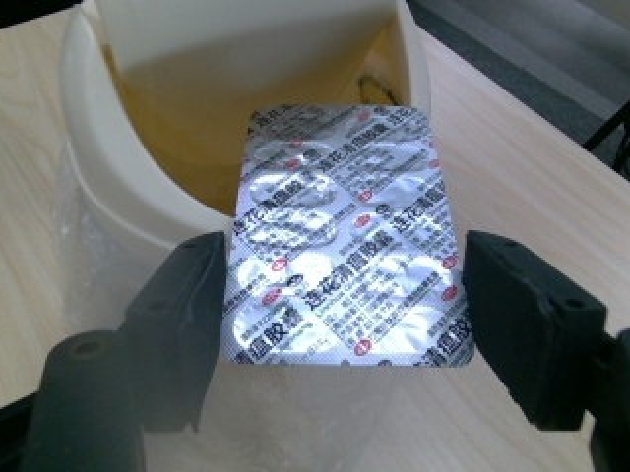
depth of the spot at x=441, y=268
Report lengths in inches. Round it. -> 4 inches
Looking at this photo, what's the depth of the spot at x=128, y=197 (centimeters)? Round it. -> 13 centimeters
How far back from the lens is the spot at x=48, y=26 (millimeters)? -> 386 millimeters
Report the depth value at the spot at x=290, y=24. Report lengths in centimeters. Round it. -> 14 centimeters
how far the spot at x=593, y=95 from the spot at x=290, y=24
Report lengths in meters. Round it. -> 1.64 meters
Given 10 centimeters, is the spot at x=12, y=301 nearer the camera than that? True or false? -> false
